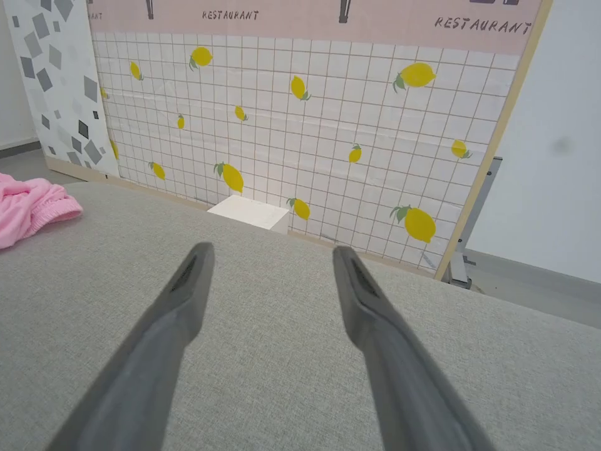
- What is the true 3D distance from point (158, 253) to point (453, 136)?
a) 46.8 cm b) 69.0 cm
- b
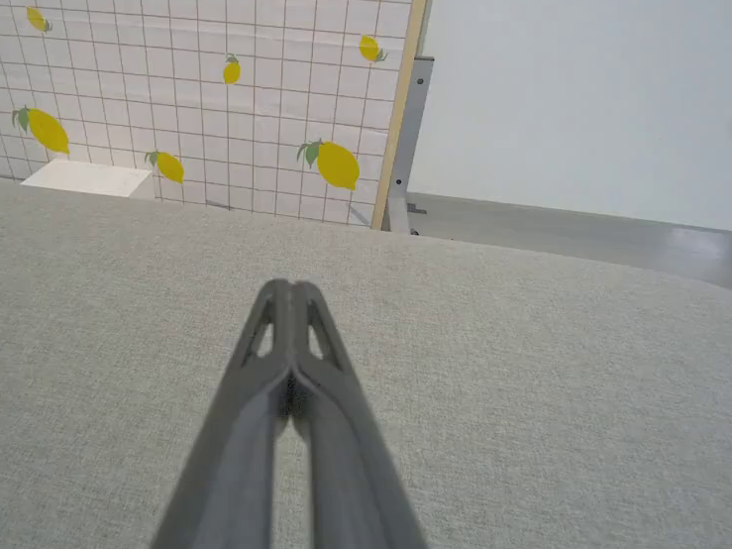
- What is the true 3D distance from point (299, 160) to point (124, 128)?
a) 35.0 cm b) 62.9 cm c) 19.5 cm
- a
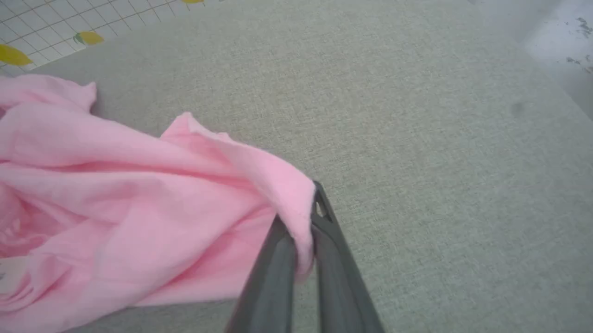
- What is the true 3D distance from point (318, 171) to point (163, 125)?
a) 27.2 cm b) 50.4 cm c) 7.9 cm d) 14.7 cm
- d
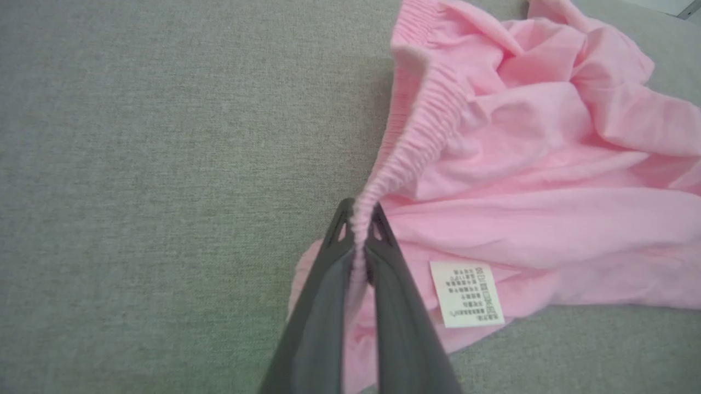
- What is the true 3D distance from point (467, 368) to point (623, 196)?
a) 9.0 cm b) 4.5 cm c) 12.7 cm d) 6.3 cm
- c
